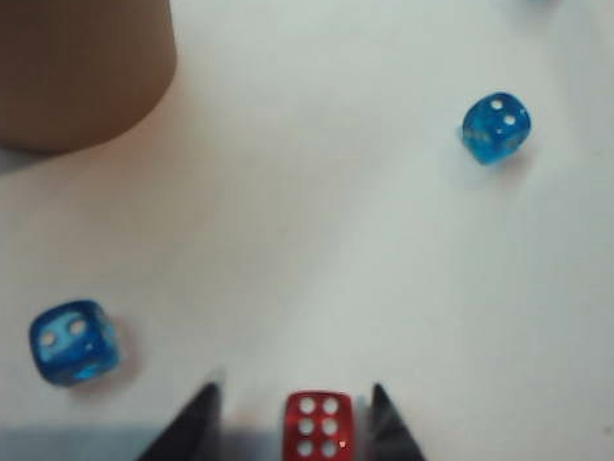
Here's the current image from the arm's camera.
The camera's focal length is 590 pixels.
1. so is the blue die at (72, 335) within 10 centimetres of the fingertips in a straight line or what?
Yes
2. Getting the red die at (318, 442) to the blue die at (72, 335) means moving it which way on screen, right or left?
Left
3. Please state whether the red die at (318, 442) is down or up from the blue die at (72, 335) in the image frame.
Down
